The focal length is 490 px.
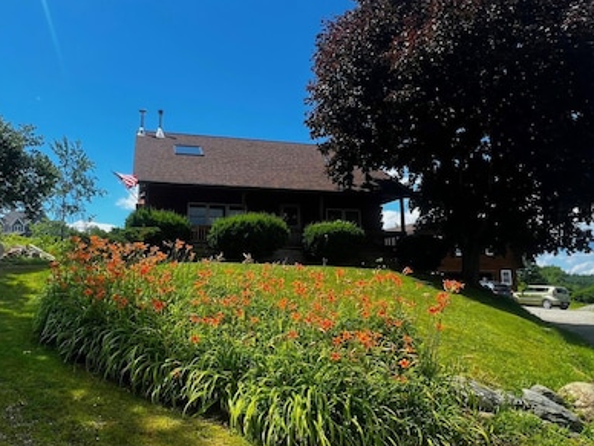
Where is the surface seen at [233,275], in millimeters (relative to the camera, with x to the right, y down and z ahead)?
(-1257, 1006, 9374)

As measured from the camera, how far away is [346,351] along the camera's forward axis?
5.17 meters

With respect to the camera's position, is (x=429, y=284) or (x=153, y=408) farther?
(x=429, y=284)

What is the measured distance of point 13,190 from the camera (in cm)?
2156

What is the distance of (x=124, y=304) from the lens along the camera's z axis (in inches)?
228

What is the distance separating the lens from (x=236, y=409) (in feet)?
14.7

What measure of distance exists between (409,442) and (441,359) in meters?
2.22

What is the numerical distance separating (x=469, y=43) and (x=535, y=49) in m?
1.67

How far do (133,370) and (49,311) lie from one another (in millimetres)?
2112

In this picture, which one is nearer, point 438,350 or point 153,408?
point 153,408

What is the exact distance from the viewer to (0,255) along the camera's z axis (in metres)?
11.3

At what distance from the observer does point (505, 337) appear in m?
9.36

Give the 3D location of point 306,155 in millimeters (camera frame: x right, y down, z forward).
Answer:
(408, -3571, 26301)

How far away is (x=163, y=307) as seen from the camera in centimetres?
611

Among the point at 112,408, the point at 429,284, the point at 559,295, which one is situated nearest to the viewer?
the point at 112,408

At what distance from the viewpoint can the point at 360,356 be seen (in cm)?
530

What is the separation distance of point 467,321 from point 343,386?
5986 mm

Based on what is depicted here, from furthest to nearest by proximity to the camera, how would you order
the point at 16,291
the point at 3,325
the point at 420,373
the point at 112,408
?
the point at 16,291
the point at 3,325
the point at 420,373
the point at 112,408

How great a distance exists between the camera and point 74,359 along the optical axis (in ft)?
18.5

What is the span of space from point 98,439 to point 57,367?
6.02 feet

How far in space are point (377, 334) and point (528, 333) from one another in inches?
267

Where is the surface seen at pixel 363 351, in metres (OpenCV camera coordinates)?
(0.67, 1.35, 5.28)

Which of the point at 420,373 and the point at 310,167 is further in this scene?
the point at 310,167
